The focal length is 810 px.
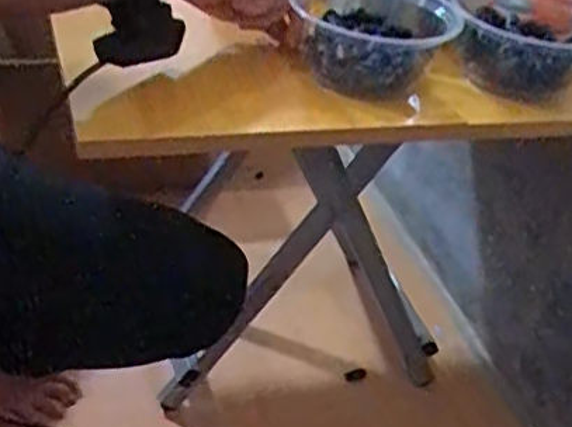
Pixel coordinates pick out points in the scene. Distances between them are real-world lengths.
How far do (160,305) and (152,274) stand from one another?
61mm

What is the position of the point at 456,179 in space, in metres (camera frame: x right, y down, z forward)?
(0.276, -0.056, 1.332)

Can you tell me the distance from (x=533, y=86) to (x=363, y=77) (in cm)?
14.8

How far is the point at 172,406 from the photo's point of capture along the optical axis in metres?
1.027

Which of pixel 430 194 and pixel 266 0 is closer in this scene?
pixel 266 0

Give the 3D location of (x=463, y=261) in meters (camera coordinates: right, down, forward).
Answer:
(0.300, 0.082, 1.388)

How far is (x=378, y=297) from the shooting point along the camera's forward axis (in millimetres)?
1123

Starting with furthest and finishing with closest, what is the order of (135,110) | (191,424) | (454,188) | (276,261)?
1. (454,188)
2. (191,424)
3. (276,261)
4. (135,110)

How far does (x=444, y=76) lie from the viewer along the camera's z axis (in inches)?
27.35

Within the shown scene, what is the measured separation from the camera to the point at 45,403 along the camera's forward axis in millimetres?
969

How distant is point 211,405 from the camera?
3.479ft

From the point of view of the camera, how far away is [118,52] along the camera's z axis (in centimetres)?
57.4

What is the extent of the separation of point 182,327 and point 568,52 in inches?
18.06

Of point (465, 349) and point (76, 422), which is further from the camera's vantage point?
point (465, 349)

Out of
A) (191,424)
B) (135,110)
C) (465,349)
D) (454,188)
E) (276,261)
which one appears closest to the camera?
(135,110)

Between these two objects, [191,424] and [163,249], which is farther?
[191,424]

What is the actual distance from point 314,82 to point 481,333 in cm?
64.8

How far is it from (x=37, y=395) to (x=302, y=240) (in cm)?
36.3

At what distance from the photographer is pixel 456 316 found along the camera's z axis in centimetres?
122.7

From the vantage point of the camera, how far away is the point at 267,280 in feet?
3.121

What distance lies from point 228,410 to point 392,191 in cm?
52.2

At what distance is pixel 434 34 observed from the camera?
67.2 cm

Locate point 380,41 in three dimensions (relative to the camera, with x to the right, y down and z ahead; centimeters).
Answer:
(7.6, -14.0, 66.5)
